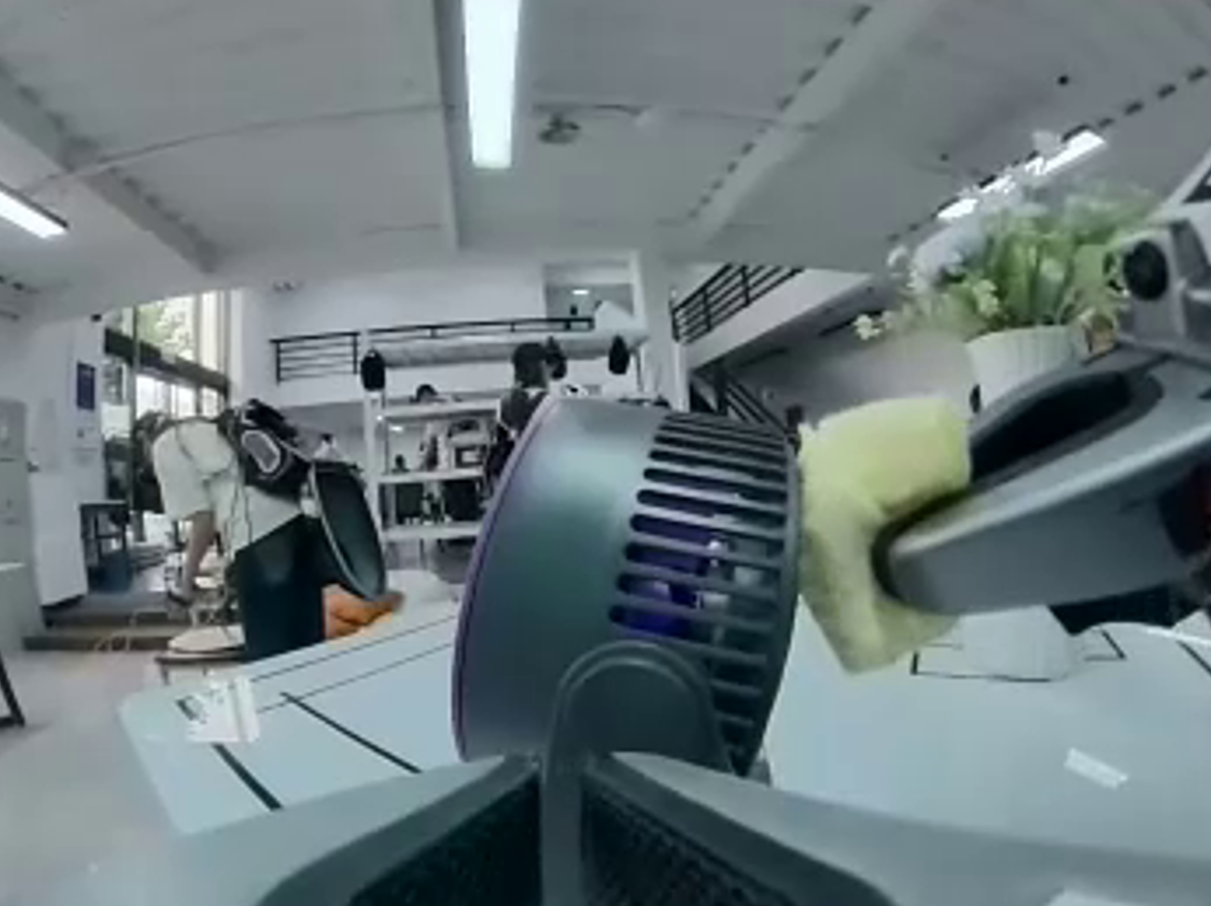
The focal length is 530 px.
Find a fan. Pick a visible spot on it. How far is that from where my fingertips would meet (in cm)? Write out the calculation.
Where the fingertips would meet: pixel (597, 735), depth ≈ 11.0 cm
Fan: pixel (631, 582), depth ≈ 13.1 cm
Ahead = object depth − fingertip depth = 13.1 − 11.0 = 2.1 cm
Right of the fingertips ≈ 1.0 cm
Down from the fingertips ≈ -3.1 cm
Straight-line distance = √(ahead² + right² + down²) = √(2.1² + 1.0² + (-3.1)²) = 3.9 cm
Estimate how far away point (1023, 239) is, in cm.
25.4
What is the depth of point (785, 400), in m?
5.188
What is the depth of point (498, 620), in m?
0.131
